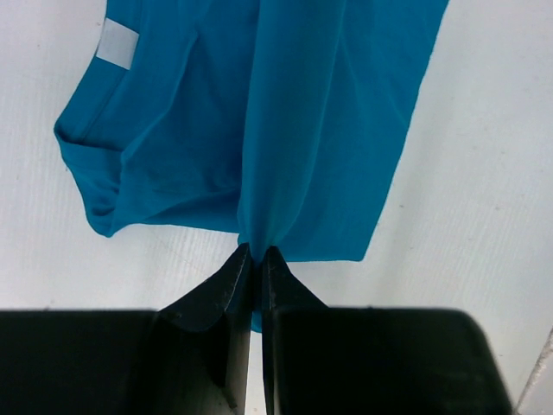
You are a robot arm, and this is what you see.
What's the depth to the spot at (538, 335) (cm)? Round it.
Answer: 33 centimeters.
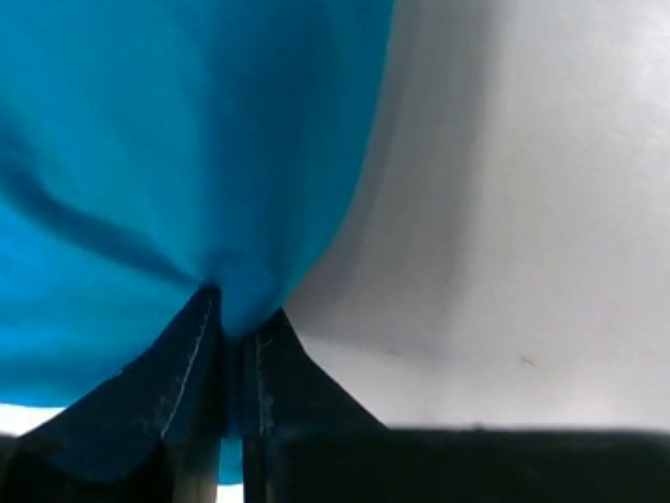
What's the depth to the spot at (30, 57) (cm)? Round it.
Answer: 12 centimeters.
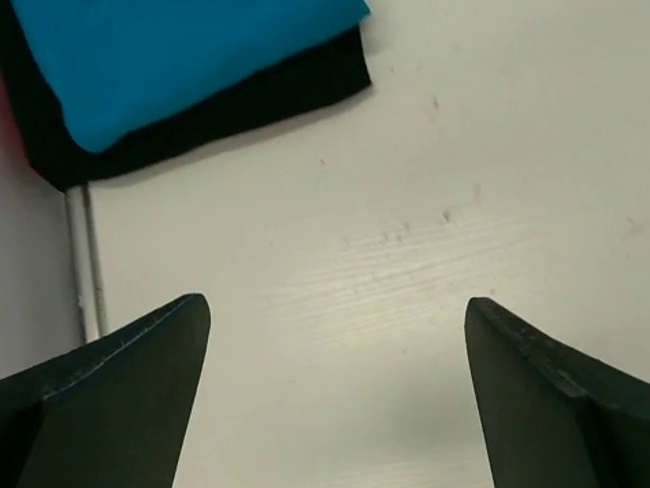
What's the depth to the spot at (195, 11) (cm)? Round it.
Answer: 37 centimeters.
